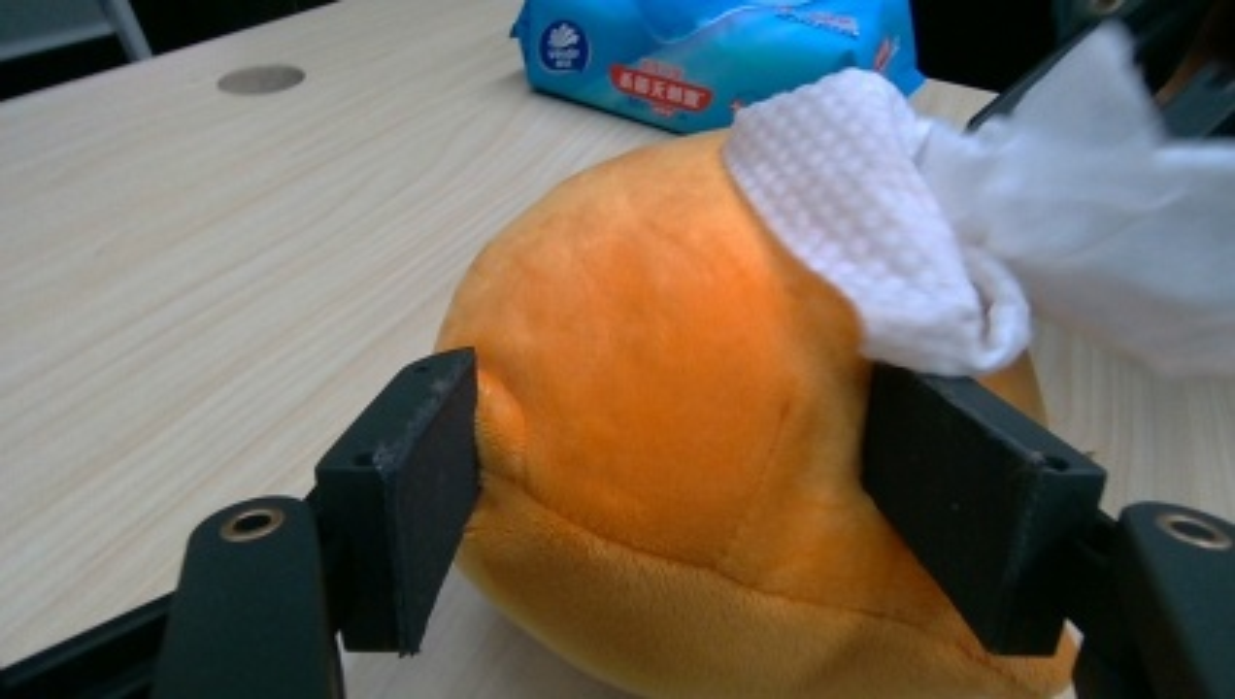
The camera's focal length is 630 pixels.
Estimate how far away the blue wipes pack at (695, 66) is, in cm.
35.8
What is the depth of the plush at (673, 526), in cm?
9.5
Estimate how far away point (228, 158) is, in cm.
31.3
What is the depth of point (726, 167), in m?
0.099
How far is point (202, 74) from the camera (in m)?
0.388
